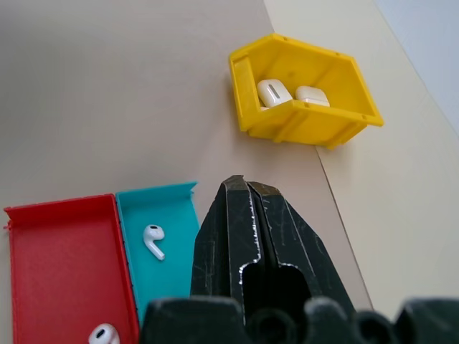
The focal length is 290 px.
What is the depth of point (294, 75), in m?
0.388
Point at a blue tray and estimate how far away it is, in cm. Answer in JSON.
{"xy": [165, 206], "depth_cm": 26.0}
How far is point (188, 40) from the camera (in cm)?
39.0
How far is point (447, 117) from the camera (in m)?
0.566
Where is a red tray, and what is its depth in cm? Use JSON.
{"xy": [70, 281], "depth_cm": 20.6}
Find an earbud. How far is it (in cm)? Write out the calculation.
Pixel: (153, 232)
Opposite edges: (154, 225), (154, 254)
Span in the image = 254 - 225 = 29 px
True span ~ 2.4 cm
Depth = focal length * true span / span in the image = 290 * 2.4 / 29 = 24.0 cm
